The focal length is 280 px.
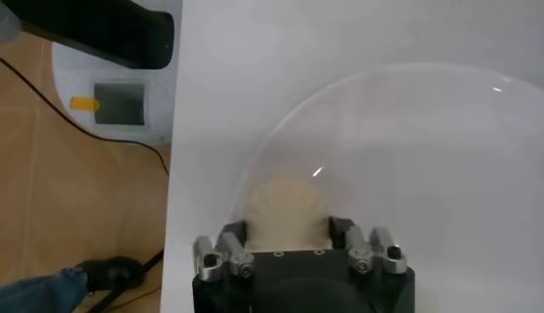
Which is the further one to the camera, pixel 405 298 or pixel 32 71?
pixel 32 71

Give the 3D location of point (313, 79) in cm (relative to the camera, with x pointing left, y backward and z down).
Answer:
(-3.5, -25.9, -7.4)

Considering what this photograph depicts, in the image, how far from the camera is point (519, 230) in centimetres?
22.6

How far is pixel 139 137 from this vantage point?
845 mm

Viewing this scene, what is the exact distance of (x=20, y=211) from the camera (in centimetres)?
112.8

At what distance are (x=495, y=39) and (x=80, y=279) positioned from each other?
120.8cm

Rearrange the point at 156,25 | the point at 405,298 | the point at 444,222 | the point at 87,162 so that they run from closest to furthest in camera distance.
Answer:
1. the point at 405,298
2. the point at 444,222
3. the point at 156,25
4. the point at 87,162

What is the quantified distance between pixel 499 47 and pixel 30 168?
1.491m

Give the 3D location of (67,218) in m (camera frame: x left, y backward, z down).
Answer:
(0.817, -1.100, 0.229)

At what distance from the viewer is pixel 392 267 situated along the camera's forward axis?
0.478ft

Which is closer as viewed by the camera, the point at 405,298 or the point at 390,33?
the point at 405,298

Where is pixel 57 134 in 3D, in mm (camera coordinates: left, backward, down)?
(876, -1123, -100)

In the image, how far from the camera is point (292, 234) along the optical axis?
208 mm

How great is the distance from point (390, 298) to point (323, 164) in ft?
0.425

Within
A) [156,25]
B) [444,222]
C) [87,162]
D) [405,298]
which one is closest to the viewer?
[405,298]

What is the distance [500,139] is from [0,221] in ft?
5.277

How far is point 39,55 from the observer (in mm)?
1143

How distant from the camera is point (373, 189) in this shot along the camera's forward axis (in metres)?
0.242

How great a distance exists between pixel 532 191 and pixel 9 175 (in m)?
1.586

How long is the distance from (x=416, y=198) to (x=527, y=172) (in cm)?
8.7

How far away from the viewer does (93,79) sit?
2.748 ft

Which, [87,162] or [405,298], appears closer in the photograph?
[405,298]

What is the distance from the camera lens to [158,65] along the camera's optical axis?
31.93 inches
